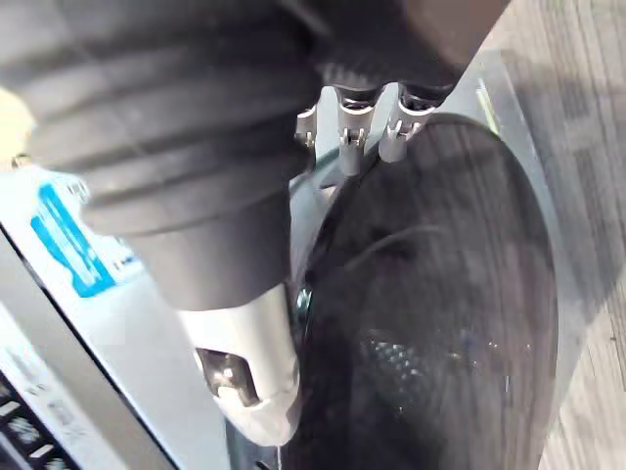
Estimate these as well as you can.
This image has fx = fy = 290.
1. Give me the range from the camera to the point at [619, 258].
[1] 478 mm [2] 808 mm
[1] 478 mm
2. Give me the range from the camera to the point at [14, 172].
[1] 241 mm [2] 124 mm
[2] 124 mm
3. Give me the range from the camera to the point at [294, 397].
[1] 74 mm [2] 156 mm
[1] 74 mm
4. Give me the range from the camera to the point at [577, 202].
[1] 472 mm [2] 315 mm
[1] 472 mm
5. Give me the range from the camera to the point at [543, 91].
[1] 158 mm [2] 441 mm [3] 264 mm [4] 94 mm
[2] 441 mm
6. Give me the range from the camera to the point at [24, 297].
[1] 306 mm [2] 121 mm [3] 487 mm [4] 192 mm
[2] 121 mm
